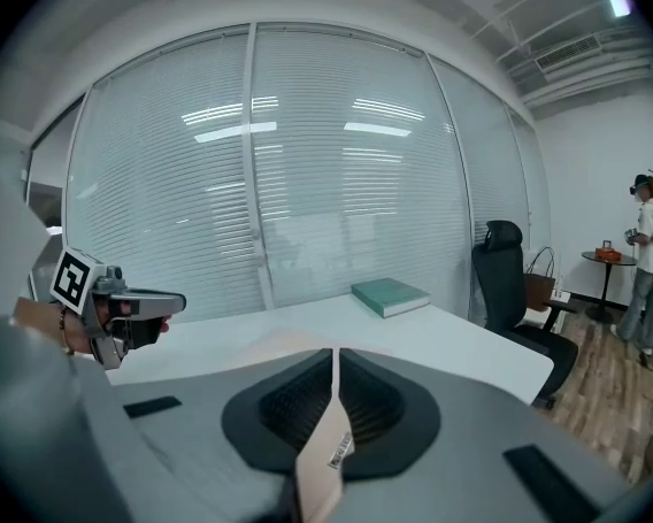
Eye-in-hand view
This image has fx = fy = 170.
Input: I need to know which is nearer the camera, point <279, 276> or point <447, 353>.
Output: Point <447, 353>
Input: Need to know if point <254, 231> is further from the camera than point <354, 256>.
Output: Nope
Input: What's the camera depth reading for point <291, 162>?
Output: About 0.600 m
